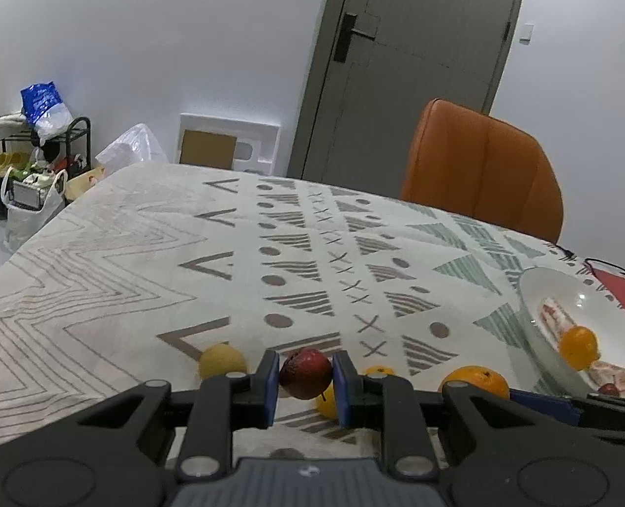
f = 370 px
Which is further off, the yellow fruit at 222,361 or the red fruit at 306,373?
The yellow fruit is further away.
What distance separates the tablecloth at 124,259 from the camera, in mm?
The camera is 255 millimeters from the tablecloth at 124,259.
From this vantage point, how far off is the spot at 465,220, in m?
That's 0.501 meters.
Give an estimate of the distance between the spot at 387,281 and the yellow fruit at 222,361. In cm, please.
Approximately 16.8 centimeters.
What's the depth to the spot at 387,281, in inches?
I'd say 11.9 inches.
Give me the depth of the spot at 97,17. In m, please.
Approximately 1.179 meters.
